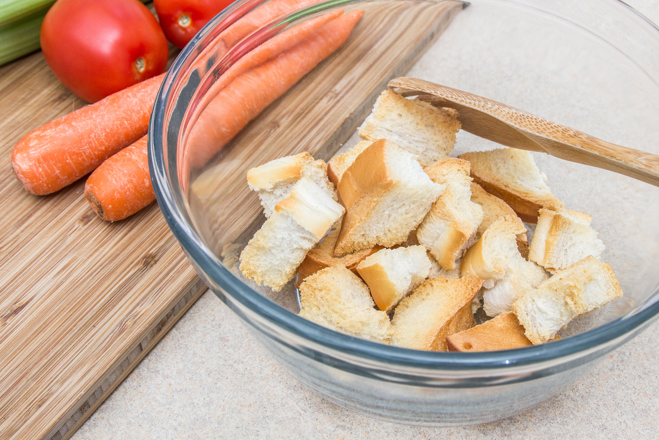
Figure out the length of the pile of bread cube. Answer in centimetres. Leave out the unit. 16.0
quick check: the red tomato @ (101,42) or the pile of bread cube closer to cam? pile of bread cube
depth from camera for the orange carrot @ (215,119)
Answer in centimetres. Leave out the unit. 34.6
